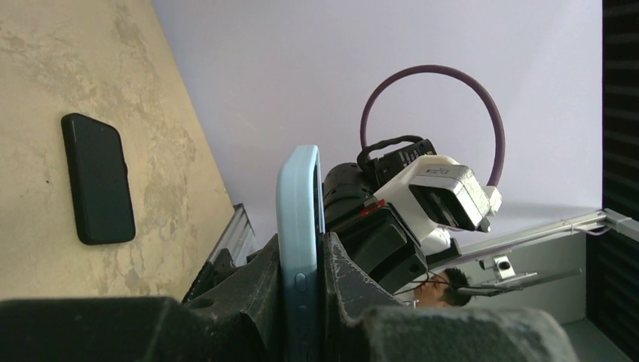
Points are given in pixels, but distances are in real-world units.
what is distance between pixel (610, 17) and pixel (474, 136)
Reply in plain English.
I'd say 220.0 centimetres.
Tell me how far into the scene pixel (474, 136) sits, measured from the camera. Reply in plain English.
I'd say 78.4 centimetres.
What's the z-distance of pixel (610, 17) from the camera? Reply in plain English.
That's 208.3 centimetres.
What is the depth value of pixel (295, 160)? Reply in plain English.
11.0 centimetres.
